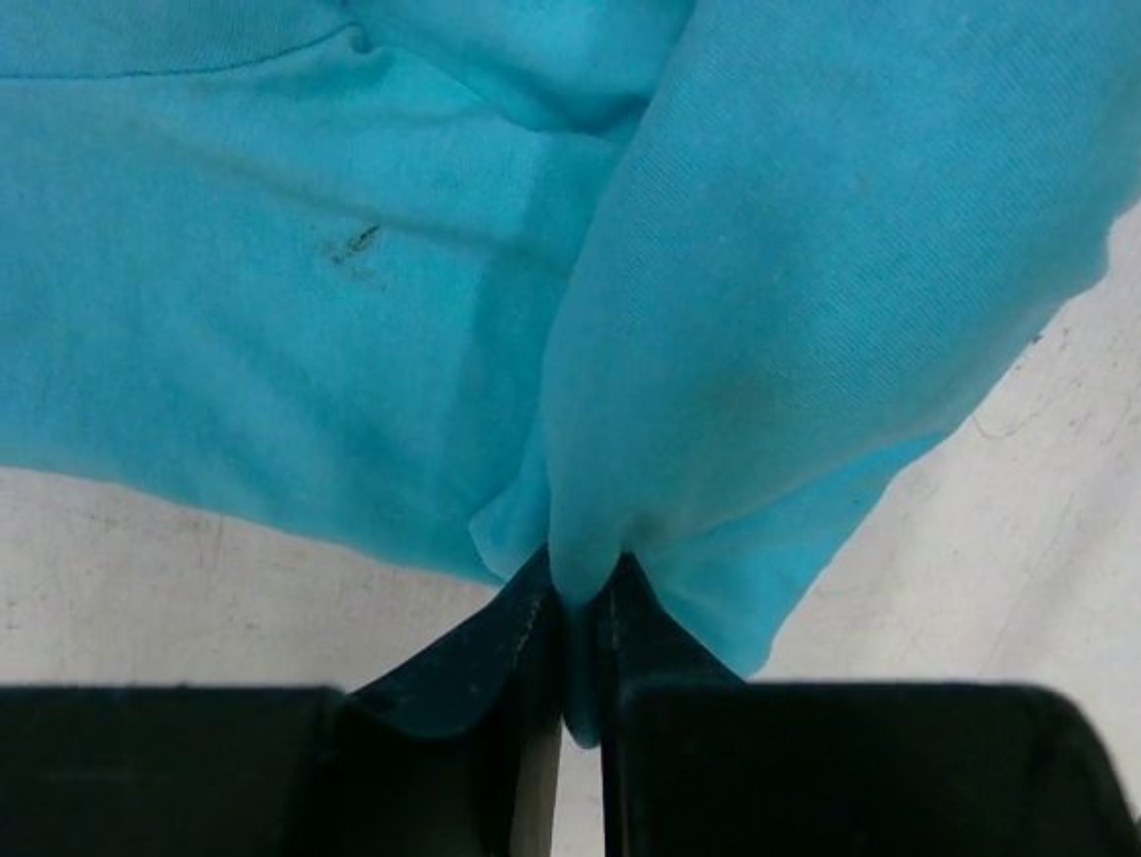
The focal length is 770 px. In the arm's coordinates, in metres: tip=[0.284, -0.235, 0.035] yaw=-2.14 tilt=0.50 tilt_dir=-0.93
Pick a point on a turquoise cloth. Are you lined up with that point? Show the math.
Turquoise cloth: at (446, 285)
Going straight down, the gripper lands at: (585, 565)
Error right in the image ≈ -0.022 m
Error up in the image ≈ 0.051 m
Image right, in the arm's axes = (cos(yaw), sin(yaw)) = (cos(-2.14), sin(-2.14)) = (-0.539, -0.842)
Image up, in the arm's axes = (-sin(yaw), cos(yaw)) = (0.842, -0.539)
Move = error right × image right + error up × image up = -0.022 × (-0.539, -0.842) + 0.051 × (0.842, -0.539) = (0.055, -0.009) m
Goal = tip + move = (0.284, -0.235) + (0.055, -0.009) = (0.339, -0.244) m
Length of the move = √(0.055² + (-0.009)²) = 0.056 m
Lined up (within 0.02 m)? 0.056 ≥ 0.02, so no
